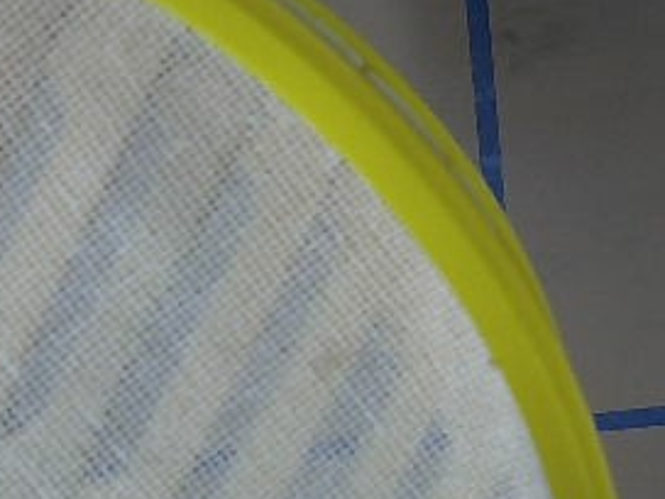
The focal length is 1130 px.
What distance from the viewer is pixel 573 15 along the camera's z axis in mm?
500

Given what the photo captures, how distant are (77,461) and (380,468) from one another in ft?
0.142

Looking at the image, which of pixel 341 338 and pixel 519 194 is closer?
pixel 341 338

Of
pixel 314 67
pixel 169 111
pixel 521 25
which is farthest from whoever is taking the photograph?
pixel 521 25

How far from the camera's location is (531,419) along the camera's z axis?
0.131 meters

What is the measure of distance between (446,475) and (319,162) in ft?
0.157

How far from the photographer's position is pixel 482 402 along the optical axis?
0.509 ft

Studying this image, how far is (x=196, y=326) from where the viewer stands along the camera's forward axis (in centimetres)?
16.3

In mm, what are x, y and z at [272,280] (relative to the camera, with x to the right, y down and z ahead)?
(-8, 4, 159)

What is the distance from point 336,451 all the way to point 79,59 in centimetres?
6.4

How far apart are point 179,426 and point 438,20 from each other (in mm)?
370

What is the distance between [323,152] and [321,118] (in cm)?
2.7

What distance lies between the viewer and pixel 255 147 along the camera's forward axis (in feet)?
0.497

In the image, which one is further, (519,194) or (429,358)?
(519,194)

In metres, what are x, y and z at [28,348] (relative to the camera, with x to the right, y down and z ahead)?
(-0.042, 0.014, 0.167)

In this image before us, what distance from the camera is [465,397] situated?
0.156 meters

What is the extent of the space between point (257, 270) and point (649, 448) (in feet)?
1.419

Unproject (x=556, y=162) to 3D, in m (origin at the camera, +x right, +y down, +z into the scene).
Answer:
(0.103, -0.040, 0.517)

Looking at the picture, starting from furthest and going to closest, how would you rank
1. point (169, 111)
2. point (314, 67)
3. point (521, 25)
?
point (521, 25) → point (169, 111) → point (314, 67)

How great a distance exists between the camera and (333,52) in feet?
0.406

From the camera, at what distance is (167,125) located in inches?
6.03

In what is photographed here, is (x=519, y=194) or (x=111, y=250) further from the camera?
(x=519, y=194)

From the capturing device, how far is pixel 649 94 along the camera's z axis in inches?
19.84
